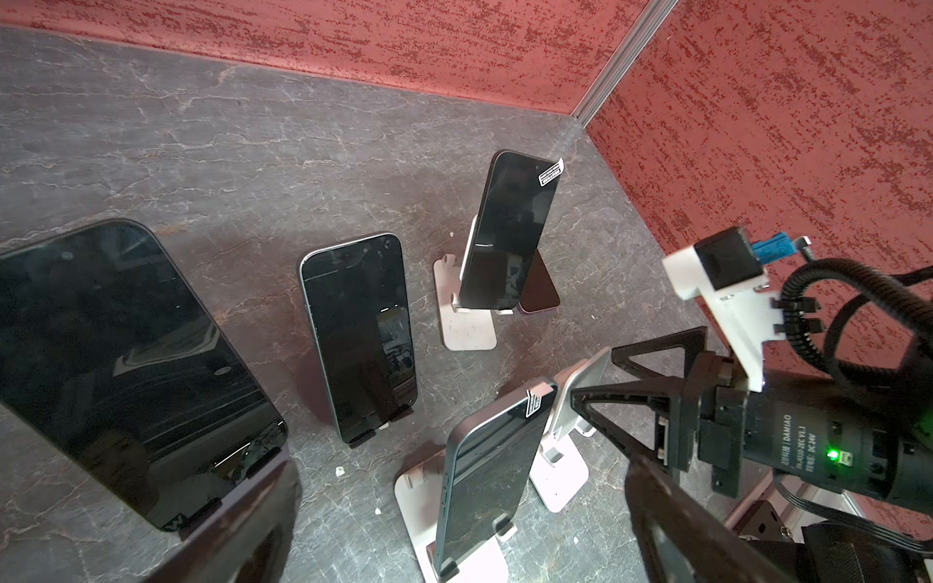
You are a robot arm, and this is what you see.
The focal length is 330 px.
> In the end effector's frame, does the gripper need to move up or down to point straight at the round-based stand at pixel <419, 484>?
Go down.
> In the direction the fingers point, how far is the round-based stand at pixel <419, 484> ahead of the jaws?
110 mm or so.
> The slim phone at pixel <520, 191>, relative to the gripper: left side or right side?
For the slim phone at pixel <520, 191>, it's right.
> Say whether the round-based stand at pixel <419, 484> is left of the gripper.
Yes.
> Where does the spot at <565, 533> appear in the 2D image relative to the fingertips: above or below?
The spot at <565, 533> appears below the fingertips in the 2D image.
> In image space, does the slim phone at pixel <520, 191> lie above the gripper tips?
Yes.
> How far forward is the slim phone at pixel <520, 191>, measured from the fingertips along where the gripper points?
About 240 mm along the axis.
